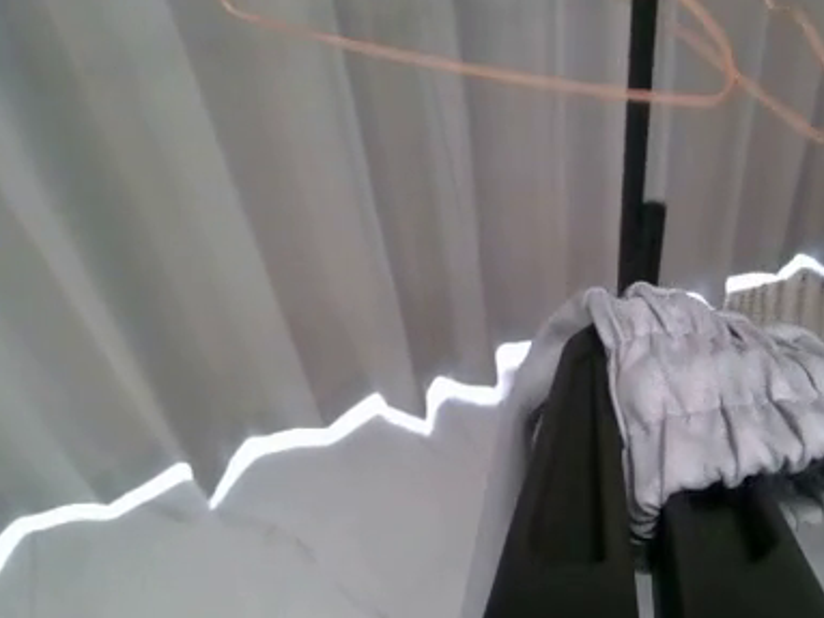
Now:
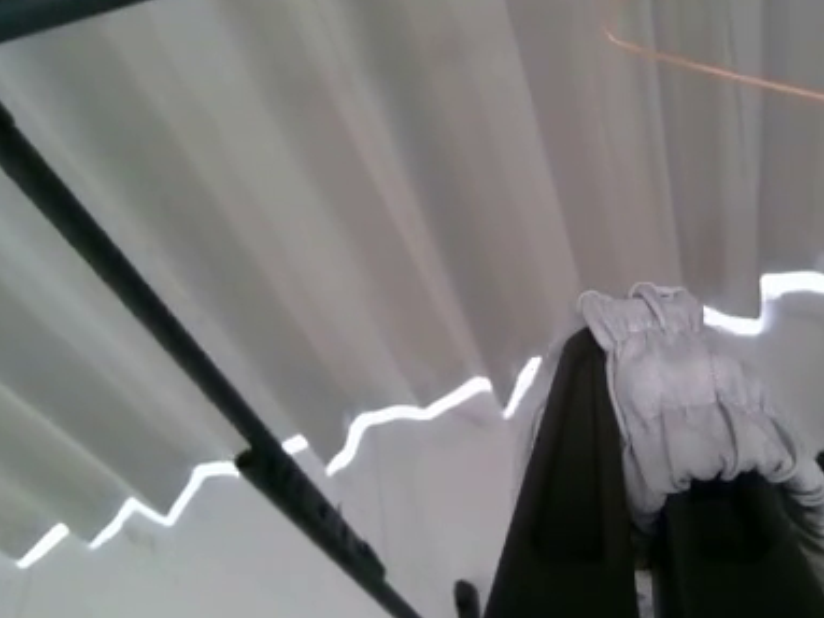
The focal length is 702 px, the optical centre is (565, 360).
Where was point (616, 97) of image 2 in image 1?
[318, 144]
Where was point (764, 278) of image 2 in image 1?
[501, 347]
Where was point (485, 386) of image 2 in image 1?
[187, 474]
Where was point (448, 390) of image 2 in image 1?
[140, 481]
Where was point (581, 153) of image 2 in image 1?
[284, 202]
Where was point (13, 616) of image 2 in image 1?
out of view
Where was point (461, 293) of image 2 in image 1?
[146, 360]
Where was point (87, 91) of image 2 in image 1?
out of view
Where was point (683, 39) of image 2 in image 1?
[385, 89]
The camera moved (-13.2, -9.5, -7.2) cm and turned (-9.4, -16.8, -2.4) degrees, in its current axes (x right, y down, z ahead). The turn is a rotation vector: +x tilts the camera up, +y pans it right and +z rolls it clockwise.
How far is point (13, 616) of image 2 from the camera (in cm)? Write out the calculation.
In image 1: out of view, so can't triangulate
Depth by eye ≈ 142.4 cm
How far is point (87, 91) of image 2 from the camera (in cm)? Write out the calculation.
In image 1: out of view, so can't triangulate
Depth by eye ≈ 94.8 cm
